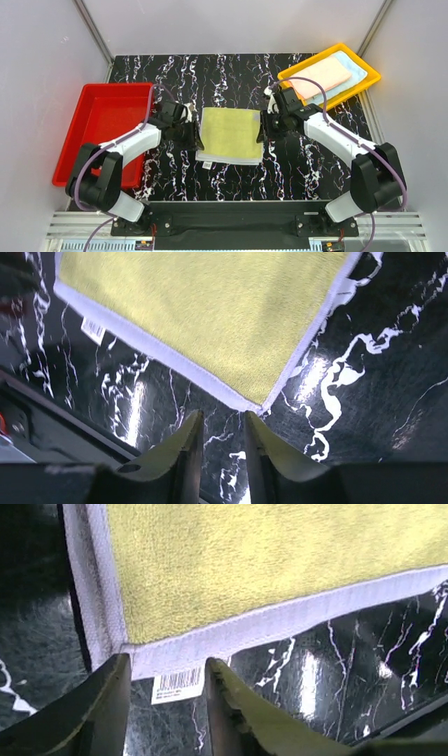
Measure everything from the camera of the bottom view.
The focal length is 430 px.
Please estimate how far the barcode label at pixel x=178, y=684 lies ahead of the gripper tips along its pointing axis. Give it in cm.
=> 3.3 cm
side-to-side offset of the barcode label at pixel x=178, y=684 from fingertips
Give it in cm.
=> 0.5 cm right
